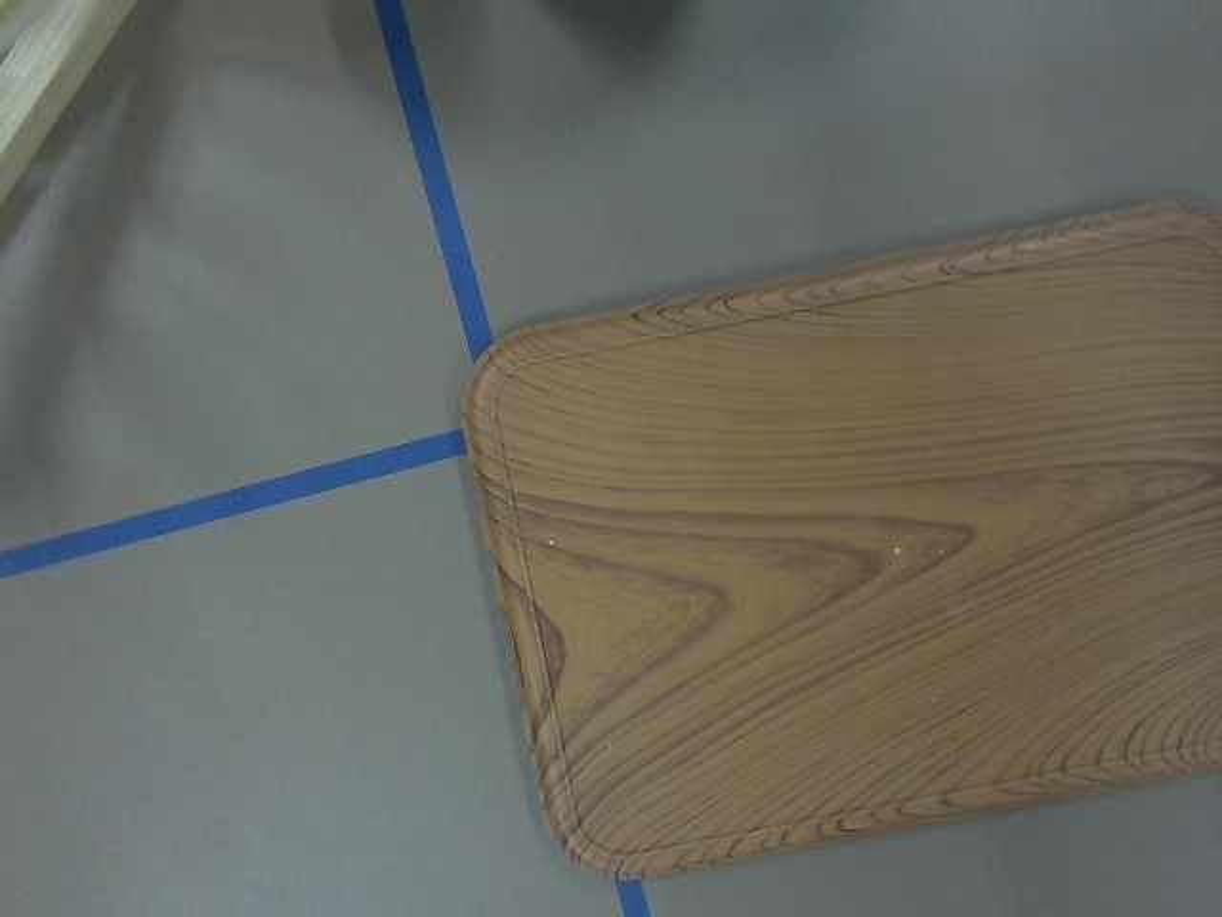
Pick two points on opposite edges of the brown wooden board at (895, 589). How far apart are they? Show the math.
True span ≈ 21.3 cm
Edges: (833, 274), (941, 818)
Apparent span = sqrt((941 - 833)^2 + (818 - 274)^2) = 555 px
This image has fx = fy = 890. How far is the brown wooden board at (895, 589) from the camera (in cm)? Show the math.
Depth = focal length * true span / apparent span = 890 * 21.3 / 555 = 34.2 cm
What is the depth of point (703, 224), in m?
0.343
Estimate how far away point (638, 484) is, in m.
0.337
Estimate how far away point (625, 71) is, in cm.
34.2
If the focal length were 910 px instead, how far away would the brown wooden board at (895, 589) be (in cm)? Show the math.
Depth = focal length * true span / apparent span = 910 * 21.3 / 555 = 34.9 cm
